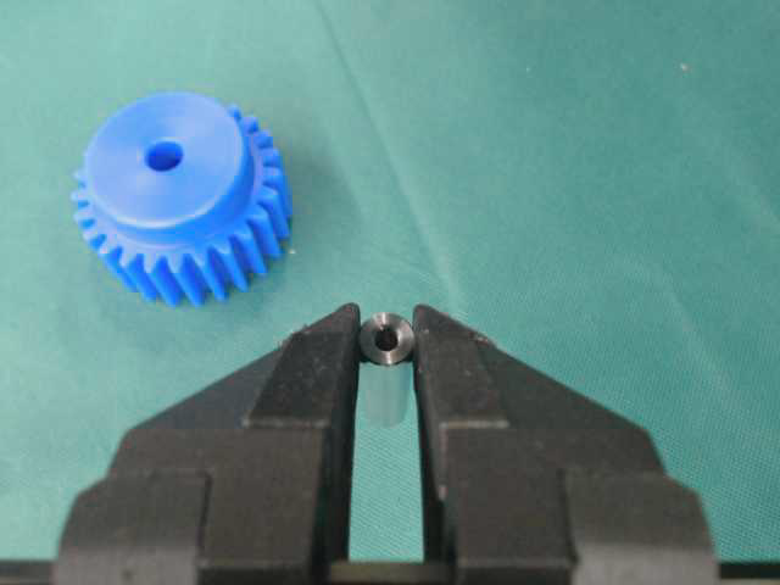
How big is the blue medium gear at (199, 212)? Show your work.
Actual size ≈ 7.6 cm
Edge pixels: (115, 114), (250, 272)
Size in pixels = √((250 - 115)² + (272 - 114)²) = 208 px
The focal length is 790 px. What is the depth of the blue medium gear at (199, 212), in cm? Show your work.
Distance = focal length · actual size / size in pixels = 790 · 7.6 / 208 = 28.9 cm
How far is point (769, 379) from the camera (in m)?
0.285
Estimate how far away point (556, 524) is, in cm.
7.9
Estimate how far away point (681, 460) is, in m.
0.274
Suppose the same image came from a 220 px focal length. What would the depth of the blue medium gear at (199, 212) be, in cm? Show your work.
Distance = focal length · actual size / size in pixels = 220 · 7.6 / 208 = 8.0 cm
